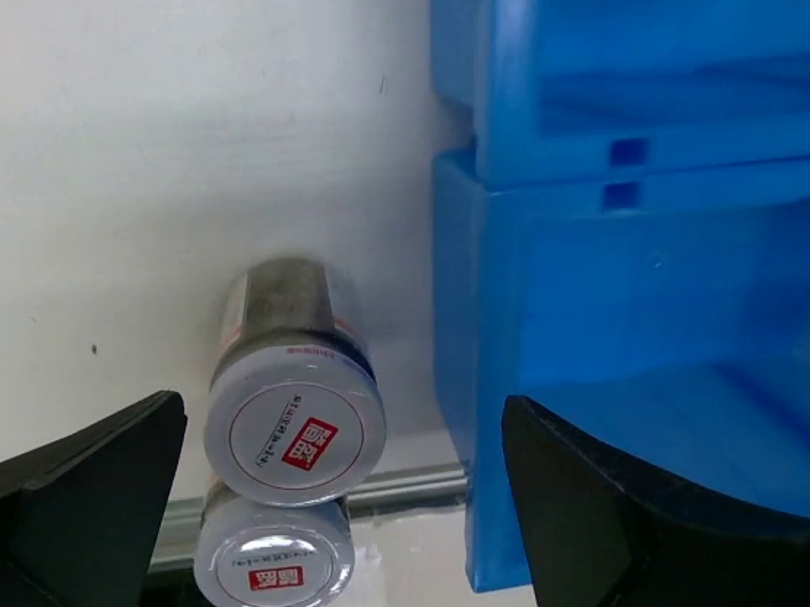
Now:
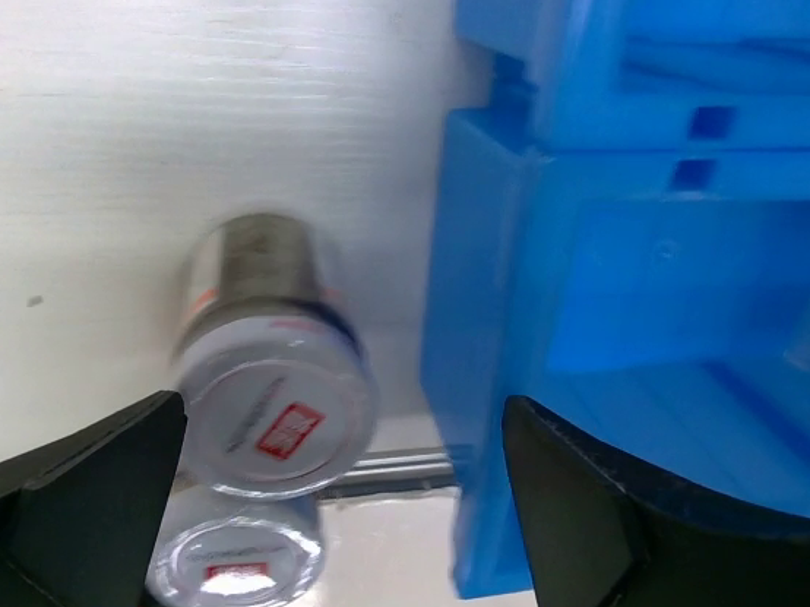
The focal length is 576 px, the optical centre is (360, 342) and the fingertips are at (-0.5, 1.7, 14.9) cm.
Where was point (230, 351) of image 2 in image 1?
[254, 376]
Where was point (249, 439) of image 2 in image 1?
[275, 453]
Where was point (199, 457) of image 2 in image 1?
[235, 470]
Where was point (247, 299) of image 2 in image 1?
[269, 332]
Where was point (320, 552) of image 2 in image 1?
[350, 556]
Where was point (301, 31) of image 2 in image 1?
[305, 100]
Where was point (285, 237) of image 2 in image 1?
[301, 277]
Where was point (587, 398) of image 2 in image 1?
[595, 406]
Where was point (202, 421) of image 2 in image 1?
[236, 439]
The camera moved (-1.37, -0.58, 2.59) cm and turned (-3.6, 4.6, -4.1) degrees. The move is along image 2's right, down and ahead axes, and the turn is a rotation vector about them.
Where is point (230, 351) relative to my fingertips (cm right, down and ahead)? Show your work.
In image 1: (254, 376)
Lens distortion: small
Without the rotation = (254, 376) rotated by (3.6, -4.6, 4.1) degrees = (205, 331)
Disparity in x = 205 - 230 = -25 px
Pixels from centre = 205 - 360 = -155 px
Depth = (focal length · move right - pixels from centre · move ahead) / disparity = (576 · (-1.37) - (-155) · 2.59) / (-25) = (-789.12 - (-401.45)) / (-25) = -387.67 / (-25) = 15.5 cm
Right of the camera = (x - centre x) · depth / focal length = (230 - 360) · 15.5 / 576 = -3.5 cm
Down from the camera = (y - centre y) · depth / focal length = (351 - 342) · 15.5 / 576 = 0.2 cm
Offset = (right, down, depth) - fingertips = (-3.5, 0.2, 15.5) - (-0.5, 1.7, 14.9) = (-3.0, -1.5, 0.6) cm
Between the fingers? maybe
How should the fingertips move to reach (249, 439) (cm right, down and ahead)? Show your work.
In image 1: (275, 453)
Lens distortion: small
Without the rotation = (275, 453) rotated by (3.6, -4.6, 4.1) degrees = (222, 409)
Disparity in y = 409 - 439 = -30 px
Pixels from centre = 409 - 342 = 67 px
Depth = (focal length · move down - pixels from centre · move ahead) / disparity = (576 · (-0.58) - 67 · 2.59) / (-30) = (-334.08 - 173.53) / (-30) = -507.61 / (-30) = 16.9 cm
Right of the camera = (x - centre x) · depth / focal length = (249 - 360) · 16.9 / 576 = -3.3 cm
Down from the camera = (y - centre y) · depth / focal length = (439 - 342) · 16.9 / 576 = 2.8 cm
Offset = (right, down, depth) - fingertips = (-3.3, 2.8, 16.9) - (-0.5, 1.7, 14.9) = (-2.8, 1.1, 2.0) cm
Between the fingers? no
